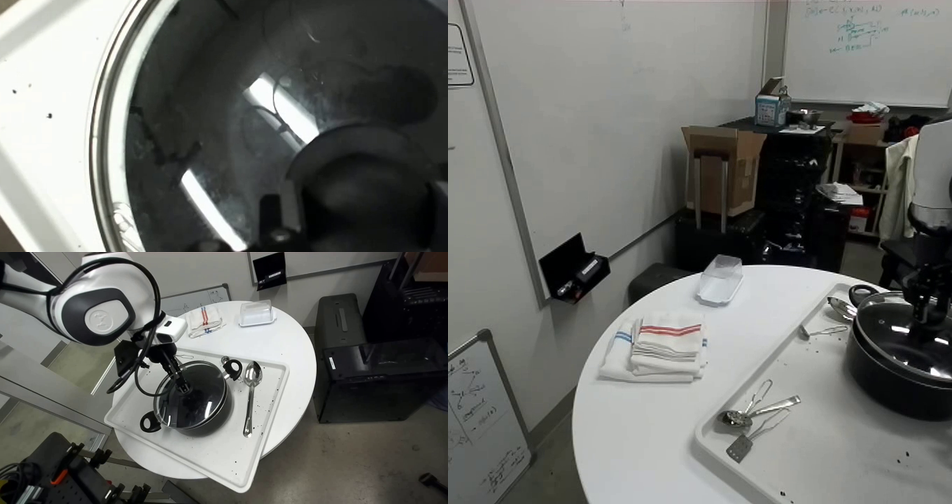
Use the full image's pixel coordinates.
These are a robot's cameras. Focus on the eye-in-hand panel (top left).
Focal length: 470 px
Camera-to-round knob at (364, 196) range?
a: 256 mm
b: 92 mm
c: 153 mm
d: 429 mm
c
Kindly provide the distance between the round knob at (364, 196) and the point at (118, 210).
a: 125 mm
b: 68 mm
a
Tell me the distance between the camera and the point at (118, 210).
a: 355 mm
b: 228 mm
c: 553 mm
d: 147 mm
b
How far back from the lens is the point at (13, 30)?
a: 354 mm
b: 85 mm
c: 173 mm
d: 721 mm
a
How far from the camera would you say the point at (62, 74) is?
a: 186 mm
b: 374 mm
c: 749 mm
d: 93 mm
b
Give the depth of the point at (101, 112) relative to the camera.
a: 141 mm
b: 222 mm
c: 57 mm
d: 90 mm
b
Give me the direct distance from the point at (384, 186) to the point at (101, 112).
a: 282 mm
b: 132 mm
b
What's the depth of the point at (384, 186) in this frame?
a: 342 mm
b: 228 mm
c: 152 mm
c
